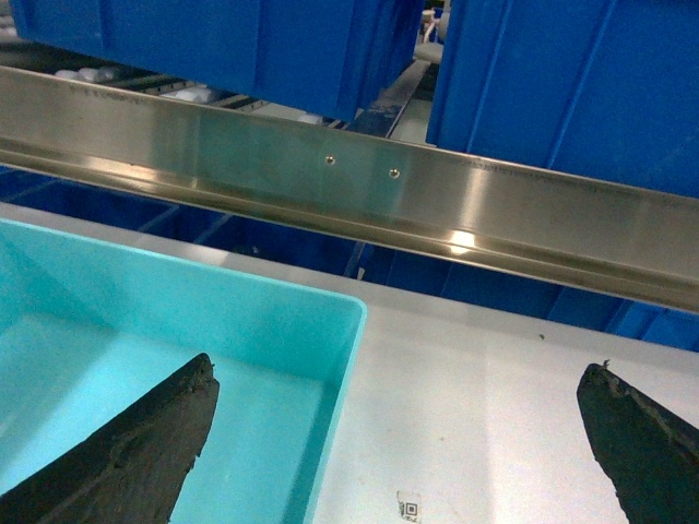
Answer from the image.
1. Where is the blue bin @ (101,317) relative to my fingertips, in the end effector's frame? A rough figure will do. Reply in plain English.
In the end effector's own frame, reaching the blue bin @ (101,317) takes a move of 24 centimetres left, 16 centimetres down and 24 centimetres forward.
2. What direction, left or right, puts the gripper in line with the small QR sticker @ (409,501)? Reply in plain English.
To line up with the small QR sticker @ (409,501), the gripper must shift right.
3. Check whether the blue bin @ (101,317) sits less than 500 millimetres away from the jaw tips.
Yes.
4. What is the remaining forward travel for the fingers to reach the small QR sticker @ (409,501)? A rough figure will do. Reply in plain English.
To be level with the small QR sticker @ (409,501), the gripper must still advance 11 centimetres.
